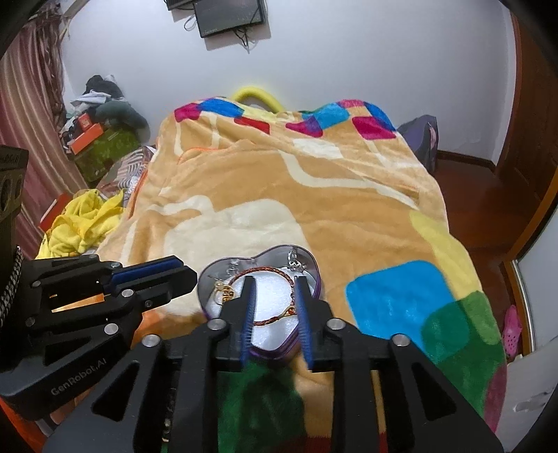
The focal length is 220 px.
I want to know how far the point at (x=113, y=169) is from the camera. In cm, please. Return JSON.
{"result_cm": 96.8}
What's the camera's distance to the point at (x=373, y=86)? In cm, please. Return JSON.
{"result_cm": 101.6}
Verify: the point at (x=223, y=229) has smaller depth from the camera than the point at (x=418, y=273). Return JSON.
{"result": false}
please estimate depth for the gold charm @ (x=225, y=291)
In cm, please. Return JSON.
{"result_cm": 17.2}
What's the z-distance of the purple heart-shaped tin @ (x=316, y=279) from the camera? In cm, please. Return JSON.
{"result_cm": 15.8}
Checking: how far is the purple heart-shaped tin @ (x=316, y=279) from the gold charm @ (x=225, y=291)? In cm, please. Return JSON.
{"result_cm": 7.5}
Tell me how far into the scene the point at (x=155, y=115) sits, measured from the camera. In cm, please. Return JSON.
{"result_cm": 133.0}
